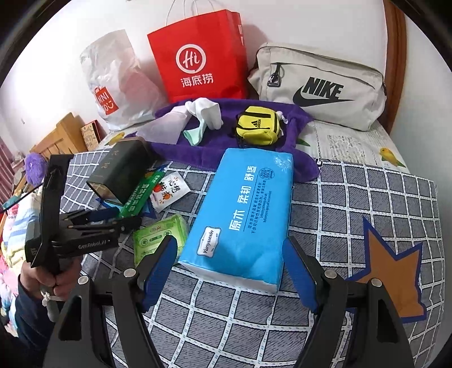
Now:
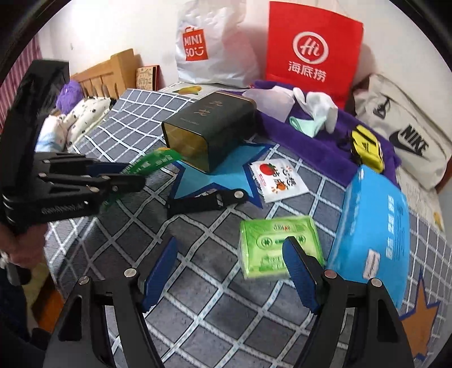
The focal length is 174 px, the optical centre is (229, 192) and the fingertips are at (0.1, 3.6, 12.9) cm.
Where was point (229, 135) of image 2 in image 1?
[130, 172]
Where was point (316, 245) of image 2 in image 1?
[181, 234]
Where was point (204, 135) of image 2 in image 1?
[105, 184]
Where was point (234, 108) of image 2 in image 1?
[124, 152]
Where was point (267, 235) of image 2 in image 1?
[145, 237]
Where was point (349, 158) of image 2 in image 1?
[237, 144]
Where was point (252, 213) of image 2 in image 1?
[149, 224]
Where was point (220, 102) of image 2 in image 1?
[117, 151]
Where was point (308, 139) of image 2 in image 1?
[187, 147]
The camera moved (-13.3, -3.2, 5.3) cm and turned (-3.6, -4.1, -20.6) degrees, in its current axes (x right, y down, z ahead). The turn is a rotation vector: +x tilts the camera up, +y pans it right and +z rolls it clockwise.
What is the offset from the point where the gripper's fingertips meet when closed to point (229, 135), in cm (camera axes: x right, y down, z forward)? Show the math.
Same point in image 1: (130, 172)
Lens distortion: too large to triangulate
Depth ~ 21.4 cm
Right of the camera ~ 0.0 cm
Down from the camera ~ -7.3 cm
Offset = (right, down, depth) - fingertips = (0.0, -7.3, 21.4) - (0.1, 3.6, 12.9) = (-0.1, -10.9, 8.5) cm
If I closed now, would that point be between the fingertips? no
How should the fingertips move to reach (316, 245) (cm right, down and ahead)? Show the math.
Same point in image 1: (181, 234)
Lens distortion: too large to triangulate
Depth ~ 14.2 cm
Right of the camera ~ 8.1 cm
Down from the camera ~ 4.9 cm
Offset = (right, down, depth) - fingertips = (8.1, 4.9, 14.2) - (0.1, 3.6, 12.9) = (8.0, 1.3, 1.3) cm
If I closed now, would that point be between the fingertips? no
